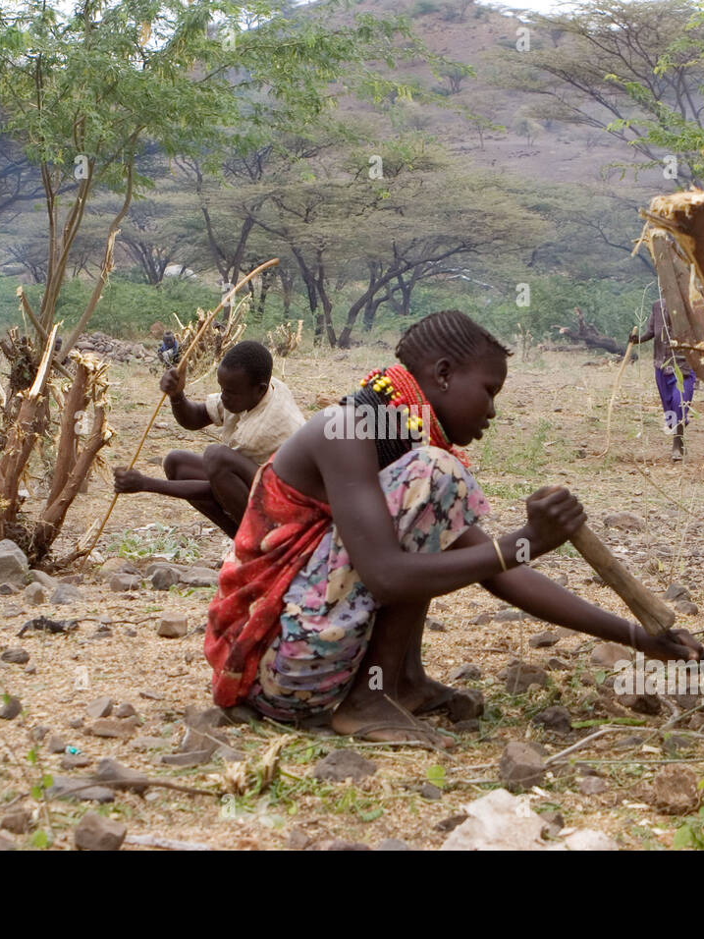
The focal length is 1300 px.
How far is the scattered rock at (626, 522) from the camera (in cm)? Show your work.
Endpoints: (603, 520), (643, 521)
Real size ≈ 19.2 cm
Size in the image = √((643 - 603)² + (521 - 520)²) = 40 px
Distance from the camera = focal length · real size / size in the image = 1300 · 19.2 / 40 = 624.0 cm
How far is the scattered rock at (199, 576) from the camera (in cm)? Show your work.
Endpoints: (174, 573), (218, 573)
Real size ≈ 16.1 cm
Size in the image = 218 - 174 = 44 px
Distance from the camera = focal length · real size / size in the image = 1300 · 16.1 / 44 = 475.7 cm
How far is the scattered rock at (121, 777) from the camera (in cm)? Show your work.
Endpoints: (95, 769), (149, 787)
Real size ≈ 10.9 cm
Size in the image = √((149 - 95)² + (787 - 769)²) = 57 px
Distance from the camera = focal length · real size / size in the image = 1300 · 10.9 / 57 = 248.6 cm
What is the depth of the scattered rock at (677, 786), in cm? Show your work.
Endpoints: (676, 764), (676, 815)
Real size ≈ 9.5 cm
Size in the image = 815 - 764 = 51 px
Distance from the camera = focal length · real size / size in the image = 1300 · 9.5 / 51 = 242.2 cm
